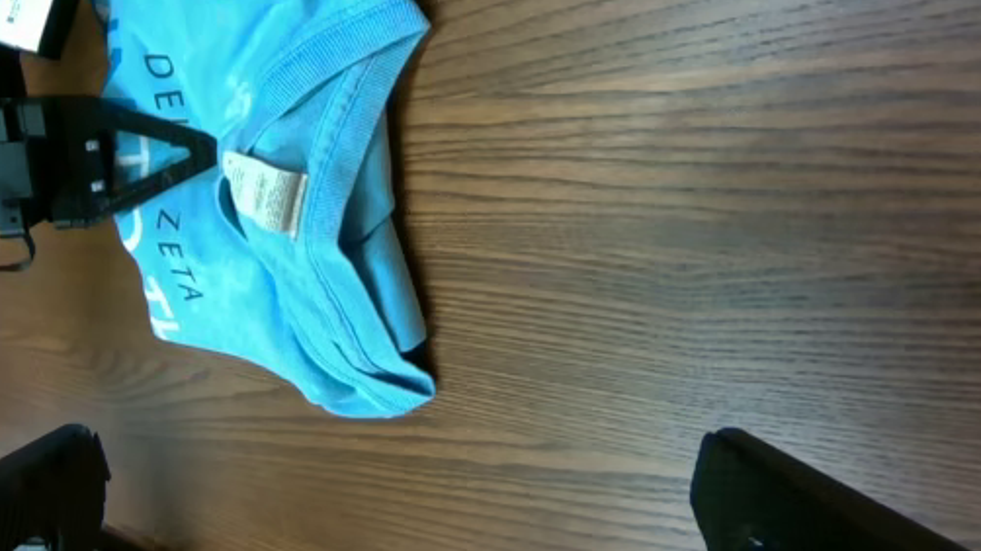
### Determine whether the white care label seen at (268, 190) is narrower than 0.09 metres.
yes

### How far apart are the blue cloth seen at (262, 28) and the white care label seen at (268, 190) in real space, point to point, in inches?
2.8 inches

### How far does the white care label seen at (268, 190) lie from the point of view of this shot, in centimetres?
28.2 centimetres

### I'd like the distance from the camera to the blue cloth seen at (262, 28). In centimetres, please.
27.3 centimetres

